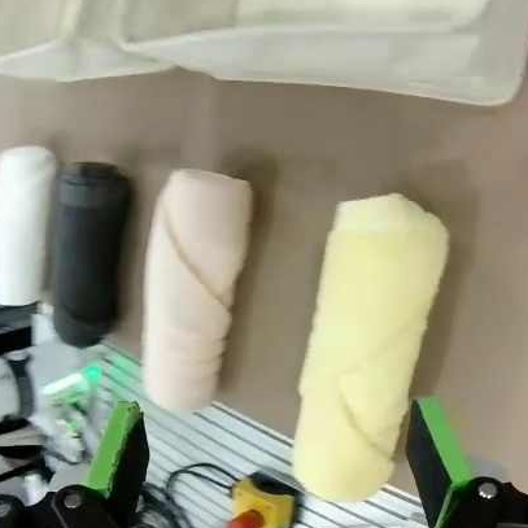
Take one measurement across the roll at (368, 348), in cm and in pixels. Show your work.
Actual size: about 7.1 cm
Edge pixels: (312, 334), (415, 360)
Apparent size = sqrt((415 - 312)^2 + (360 - 334)^2) = 106 px
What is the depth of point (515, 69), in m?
0.26
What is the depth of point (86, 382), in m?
0.82
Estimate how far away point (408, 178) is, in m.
0.33
